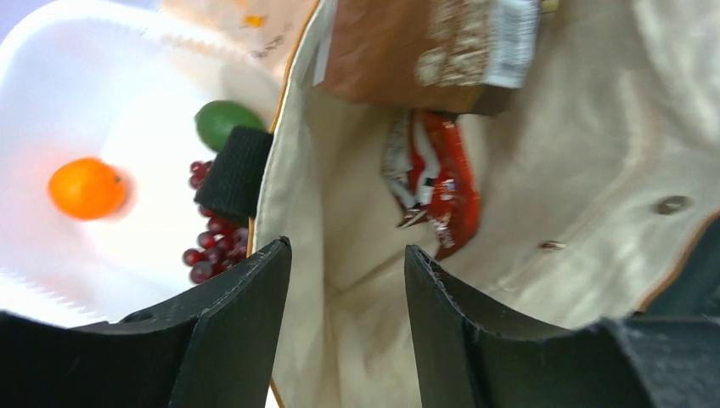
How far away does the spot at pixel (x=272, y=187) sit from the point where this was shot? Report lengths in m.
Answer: 0.138
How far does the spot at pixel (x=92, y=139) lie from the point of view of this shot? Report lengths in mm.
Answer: 469
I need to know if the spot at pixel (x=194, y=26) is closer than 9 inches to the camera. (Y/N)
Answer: N
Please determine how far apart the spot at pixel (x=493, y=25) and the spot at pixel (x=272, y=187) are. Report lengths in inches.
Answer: 4.3
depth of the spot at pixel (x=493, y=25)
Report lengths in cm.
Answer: 14.6
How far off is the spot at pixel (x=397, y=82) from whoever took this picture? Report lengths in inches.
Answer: 5.5
